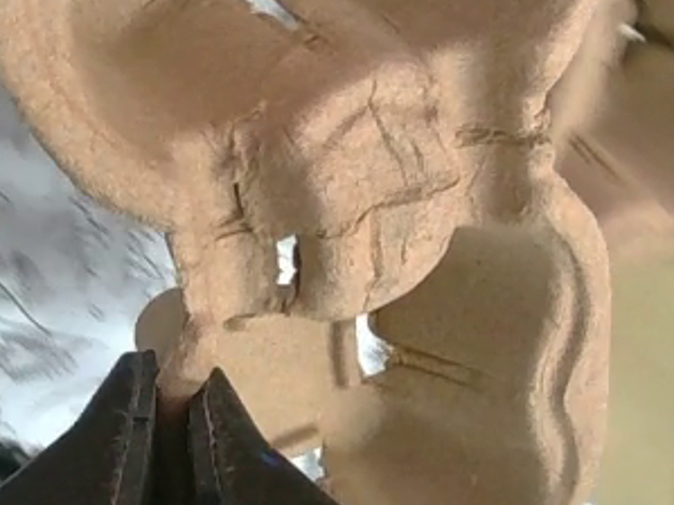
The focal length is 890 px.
Input: What's the z-distance of the surface at (181, 366) from the camera?
A. 0.069 meters
B. 0.124 meters
Output: B.
Input: how far away is the surface at (206, 23) from the camera in this shot
A. 0.238 meters
B. 0.143 meters
Output: B.
Input: Camera-to-surface at (246, 28) range?
A. 0.140 meters
B. 0.092 meters
Output: A.
